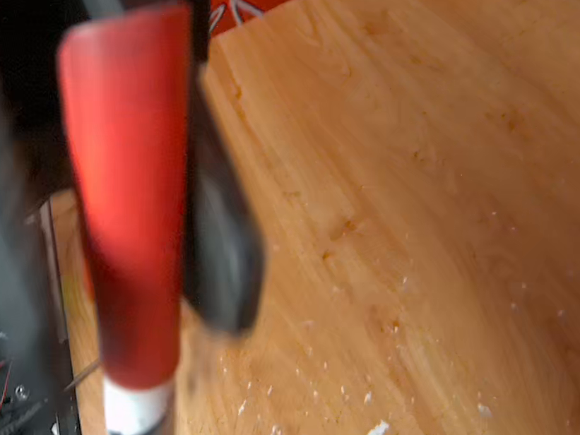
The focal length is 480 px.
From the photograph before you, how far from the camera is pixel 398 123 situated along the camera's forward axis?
0.538 metres

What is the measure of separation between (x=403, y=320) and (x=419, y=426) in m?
0.076

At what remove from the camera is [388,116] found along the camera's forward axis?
1.787 ft

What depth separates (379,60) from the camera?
0.586 metres

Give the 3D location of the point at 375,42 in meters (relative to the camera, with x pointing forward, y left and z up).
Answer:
(0.601, -0.087, 0.189)

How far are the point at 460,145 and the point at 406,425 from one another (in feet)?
0.833

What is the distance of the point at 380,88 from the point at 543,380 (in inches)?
11.73

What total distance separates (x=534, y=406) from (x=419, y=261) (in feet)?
0.399

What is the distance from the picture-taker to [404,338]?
1.396ft

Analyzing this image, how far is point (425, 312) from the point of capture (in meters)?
0.436

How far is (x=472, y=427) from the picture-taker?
1.283ft

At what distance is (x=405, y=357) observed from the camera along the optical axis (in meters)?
0.417

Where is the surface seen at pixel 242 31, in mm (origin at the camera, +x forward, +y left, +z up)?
(640, 68, 232)

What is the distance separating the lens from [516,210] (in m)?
0.479

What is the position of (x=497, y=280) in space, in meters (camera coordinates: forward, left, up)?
(0.447, -0.154, -0.047)

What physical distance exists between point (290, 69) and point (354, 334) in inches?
12.23

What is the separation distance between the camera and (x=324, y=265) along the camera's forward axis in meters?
0.461

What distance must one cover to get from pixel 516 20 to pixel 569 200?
8.47 inches
